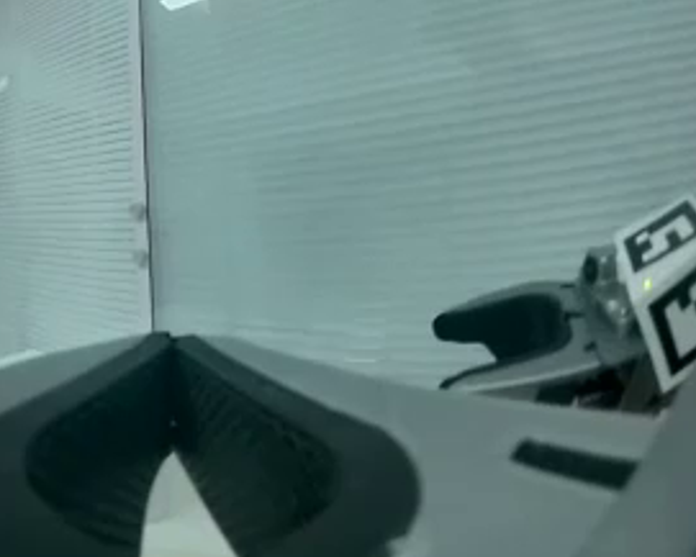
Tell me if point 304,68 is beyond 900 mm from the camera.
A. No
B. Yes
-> A. No
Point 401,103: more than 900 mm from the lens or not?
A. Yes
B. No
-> B. No
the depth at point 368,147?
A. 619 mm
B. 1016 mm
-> A. 619 mm
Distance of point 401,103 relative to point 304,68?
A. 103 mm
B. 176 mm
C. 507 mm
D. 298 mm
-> B. 176 mm
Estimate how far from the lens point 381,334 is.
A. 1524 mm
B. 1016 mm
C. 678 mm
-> C. 678 mm
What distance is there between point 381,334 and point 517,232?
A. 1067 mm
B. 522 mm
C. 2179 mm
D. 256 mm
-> D. 256 mm
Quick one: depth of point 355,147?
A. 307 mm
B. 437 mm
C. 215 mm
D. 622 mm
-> D. 622 mm
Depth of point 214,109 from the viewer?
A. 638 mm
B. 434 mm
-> A. 638 mm
